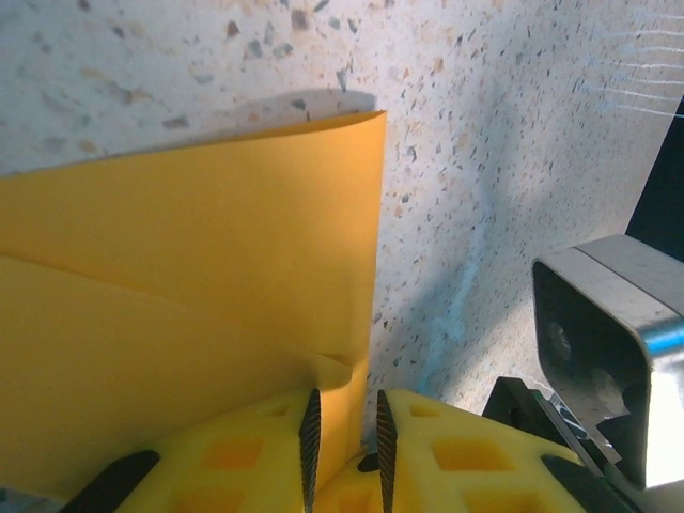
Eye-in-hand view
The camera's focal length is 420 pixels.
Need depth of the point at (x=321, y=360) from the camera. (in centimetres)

about 9.1 cm

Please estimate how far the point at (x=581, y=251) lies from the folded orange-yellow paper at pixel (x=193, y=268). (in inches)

about 3.5 in

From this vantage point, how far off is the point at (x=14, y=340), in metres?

about 0.046 m

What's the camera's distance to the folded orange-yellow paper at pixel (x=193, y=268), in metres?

about 0.060 m

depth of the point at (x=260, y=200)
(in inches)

about 2.5 in

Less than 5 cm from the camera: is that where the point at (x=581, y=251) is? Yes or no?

no

